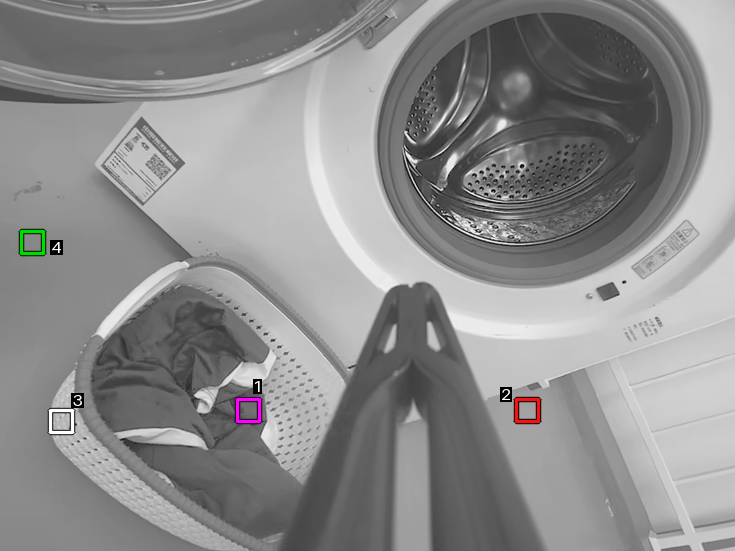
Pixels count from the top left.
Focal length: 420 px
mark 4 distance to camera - 0.521 meters.
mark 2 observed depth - 1.313 meters.
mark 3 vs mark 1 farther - Mark 1.
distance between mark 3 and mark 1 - 0.209 meters.
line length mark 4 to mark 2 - 1.297 meters.
